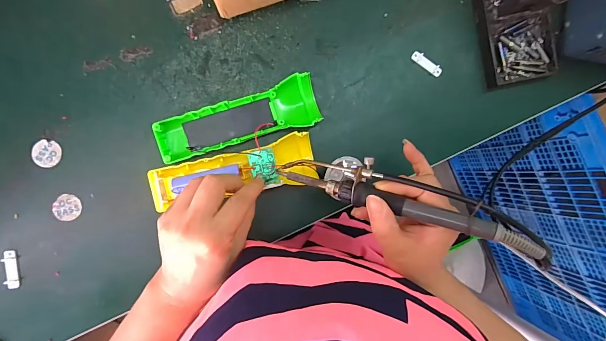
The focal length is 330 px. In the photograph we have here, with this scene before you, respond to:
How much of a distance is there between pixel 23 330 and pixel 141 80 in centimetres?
27.9

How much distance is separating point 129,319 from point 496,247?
3.696ft

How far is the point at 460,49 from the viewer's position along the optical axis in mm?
364

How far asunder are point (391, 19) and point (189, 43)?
0.215 m

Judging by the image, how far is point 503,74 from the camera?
362 mm

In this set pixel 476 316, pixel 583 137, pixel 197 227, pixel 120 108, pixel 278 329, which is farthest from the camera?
pixel 583 137

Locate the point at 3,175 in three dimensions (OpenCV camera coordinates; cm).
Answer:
(-29.5, 0.5, 32.4)

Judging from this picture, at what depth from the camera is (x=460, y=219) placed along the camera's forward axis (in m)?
0.234

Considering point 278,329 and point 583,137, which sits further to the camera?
point 583,137

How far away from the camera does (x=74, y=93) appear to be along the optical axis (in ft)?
1.082

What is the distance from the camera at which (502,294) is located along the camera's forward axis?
1.151 meters

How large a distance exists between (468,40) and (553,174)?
544 mm

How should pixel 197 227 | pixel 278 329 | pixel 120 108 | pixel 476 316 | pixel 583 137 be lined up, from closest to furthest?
pixel 278 329 → pixel 197 227 → pixel 476 316 → pixel 120 108 → pixel 583 137

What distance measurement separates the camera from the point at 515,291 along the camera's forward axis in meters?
1.084

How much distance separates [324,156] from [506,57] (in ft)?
0.750

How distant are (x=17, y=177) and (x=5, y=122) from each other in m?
0.055

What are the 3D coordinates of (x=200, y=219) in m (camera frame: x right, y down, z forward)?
(-0.077, 0.037, 0.248)

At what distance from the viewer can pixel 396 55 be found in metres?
0.360

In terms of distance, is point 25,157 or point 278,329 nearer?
point 278,329

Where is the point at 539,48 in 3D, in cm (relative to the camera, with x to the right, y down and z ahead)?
(26.0, -13.4, 36.2)

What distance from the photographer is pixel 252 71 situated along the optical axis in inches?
13.59

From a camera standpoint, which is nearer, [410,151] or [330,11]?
[410,151]

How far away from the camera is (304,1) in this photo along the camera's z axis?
34.6 centimetres
